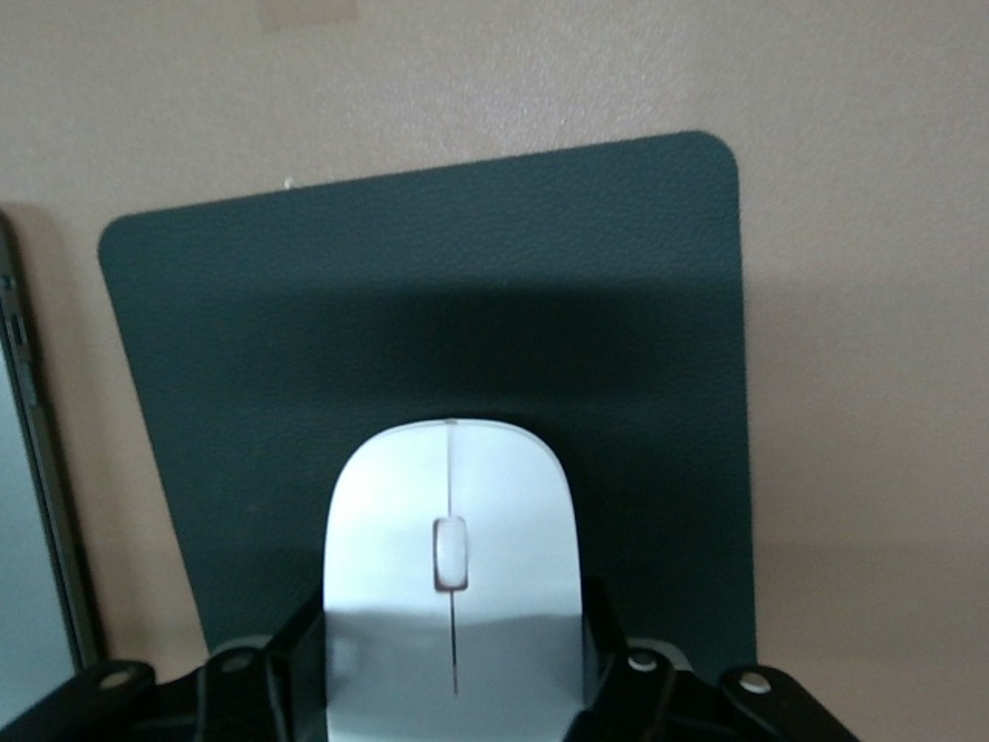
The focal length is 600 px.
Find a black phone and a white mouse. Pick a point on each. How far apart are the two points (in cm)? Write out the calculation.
Black phone: pixel (50, 626), depth ≈ 16.9 cm
White mouse: pixel (452, 571), depth ≈ 13.4 cm
Offset across the image ≈ 12.0 cm
Depth offset = 16.9 - 13.4 = 3.5 cm
Distance = √(offset across the image² + depth offset²) = √(12.0² + 3.5²) = 12.5 cm
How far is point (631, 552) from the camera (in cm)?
16.5
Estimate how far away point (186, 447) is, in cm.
16.6
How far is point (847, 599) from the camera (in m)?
0.17
